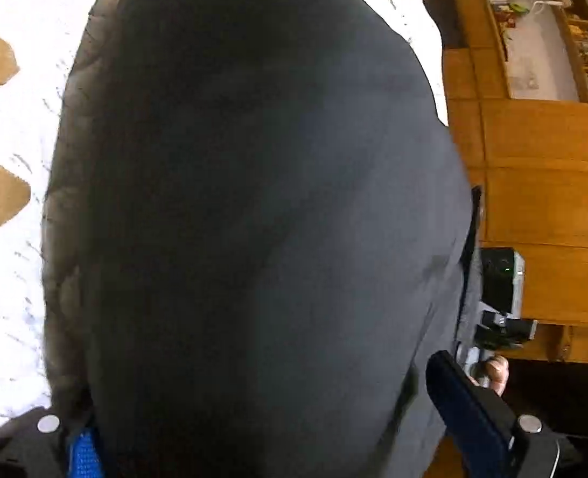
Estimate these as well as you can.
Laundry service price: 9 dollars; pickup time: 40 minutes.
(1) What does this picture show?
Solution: A dark piece of clothing or cloth lies spread over a pale patterned surface, with gripper fingers at the bottom edge and brown wooden furniture on the right.
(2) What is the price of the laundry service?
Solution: 9 dollars
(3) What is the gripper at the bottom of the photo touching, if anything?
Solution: The dark cloth
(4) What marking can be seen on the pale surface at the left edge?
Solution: Tan rounded spots
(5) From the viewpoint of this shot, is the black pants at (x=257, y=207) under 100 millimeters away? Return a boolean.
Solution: True
